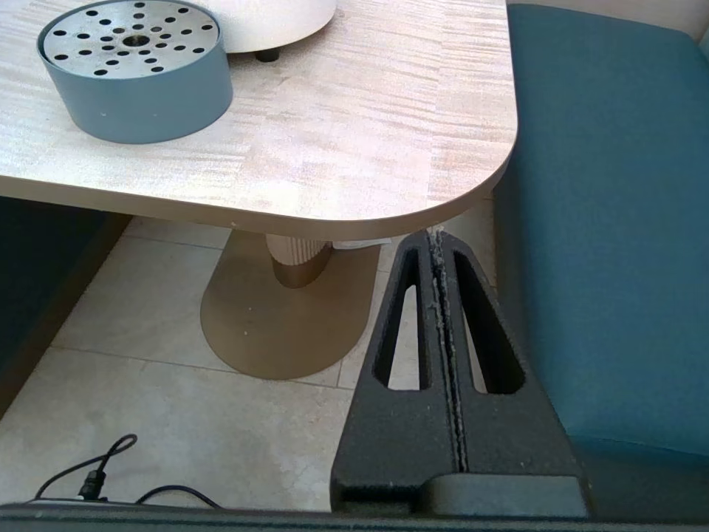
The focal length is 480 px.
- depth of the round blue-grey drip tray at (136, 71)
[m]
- That's 0.325 meters.
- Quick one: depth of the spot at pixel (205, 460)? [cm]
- 90.2 centimeters from the camera.
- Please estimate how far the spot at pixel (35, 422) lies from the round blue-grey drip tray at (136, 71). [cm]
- About 90.0 centimeters apart.
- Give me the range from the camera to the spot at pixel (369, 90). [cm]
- About 41.9 centimeters from the camera.
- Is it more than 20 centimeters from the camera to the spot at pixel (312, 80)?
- yes
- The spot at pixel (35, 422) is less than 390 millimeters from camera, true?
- no
